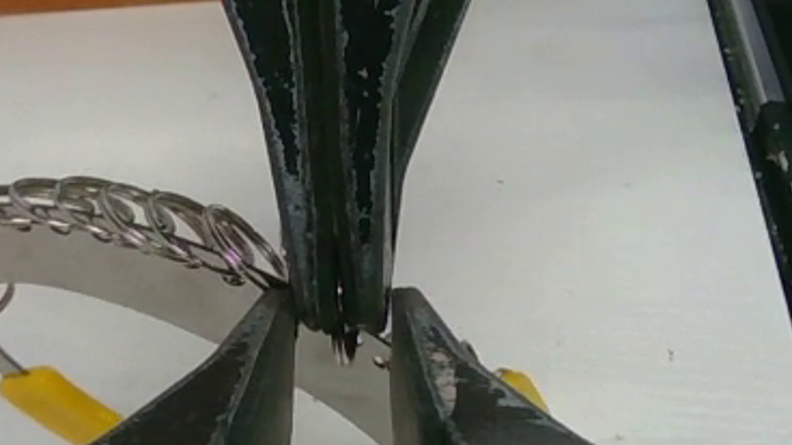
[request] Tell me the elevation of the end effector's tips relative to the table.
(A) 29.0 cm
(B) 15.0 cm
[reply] (B)
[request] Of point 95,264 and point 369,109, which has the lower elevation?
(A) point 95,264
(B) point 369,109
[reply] (A)
